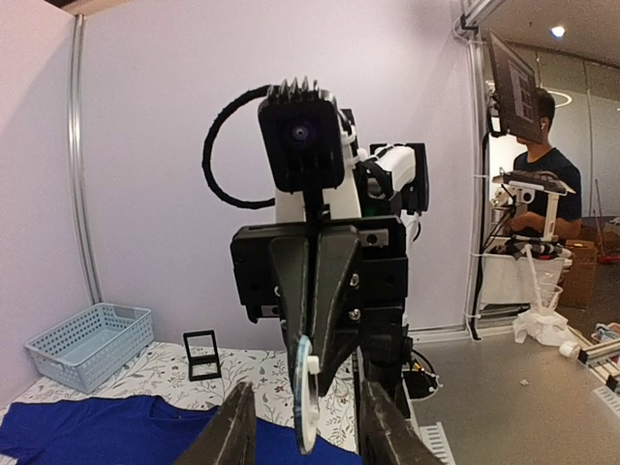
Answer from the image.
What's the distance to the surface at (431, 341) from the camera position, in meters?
0.715

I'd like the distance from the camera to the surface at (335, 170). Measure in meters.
0.156

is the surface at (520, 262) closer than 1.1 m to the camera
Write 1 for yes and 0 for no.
1

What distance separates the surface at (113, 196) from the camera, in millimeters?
774

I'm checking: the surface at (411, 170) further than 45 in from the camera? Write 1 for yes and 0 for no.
0

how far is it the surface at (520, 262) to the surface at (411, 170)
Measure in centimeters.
54.4

